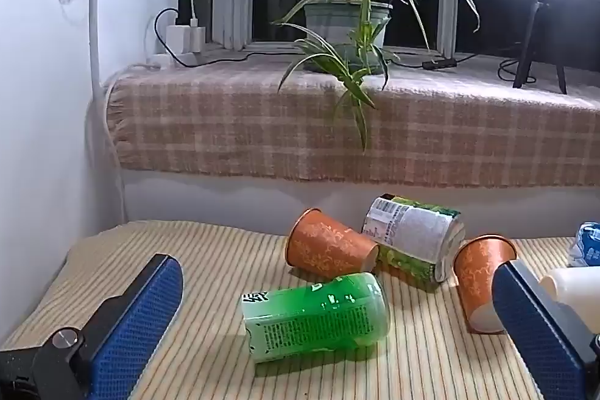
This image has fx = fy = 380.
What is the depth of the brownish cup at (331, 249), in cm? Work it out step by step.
Physical span ~ 6.1 cm
Opposite edges: (317, 275), (345, 225)
Span in the image = sqrt((345 - 317)**2 + (275 - 225)**2) = 57 px
Depth = focal length * physical span / span in the image = 380 * 6.1 / 57 = 40.7 cm
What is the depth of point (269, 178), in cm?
51.5
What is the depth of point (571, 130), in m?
0.476
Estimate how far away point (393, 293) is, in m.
0.381
